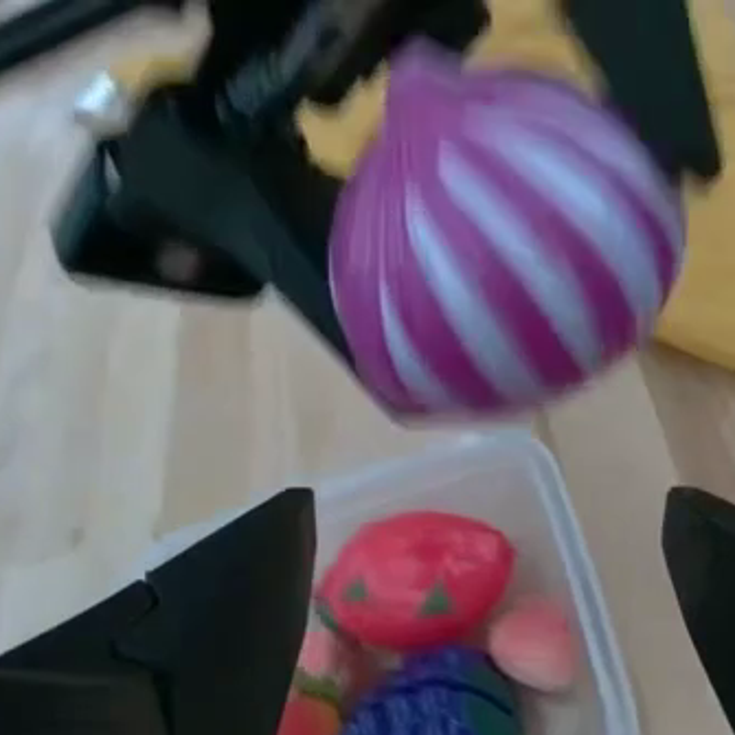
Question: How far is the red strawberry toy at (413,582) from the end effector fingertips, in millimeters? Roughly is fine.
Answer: 129 millimetres.

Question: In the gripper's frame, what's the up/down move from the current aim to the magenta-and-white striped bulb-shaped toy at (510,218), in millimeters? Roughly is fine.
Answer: 47 millimetres up.

